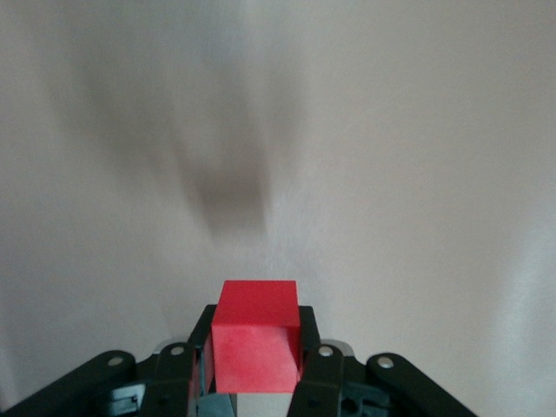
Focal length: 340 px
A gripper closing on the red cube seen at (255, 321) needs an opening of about 3.4 centimetres.
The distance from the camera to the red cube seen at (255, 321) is 13.5 centimetres.
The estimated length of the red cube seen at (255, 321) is 4.9 centimetres.
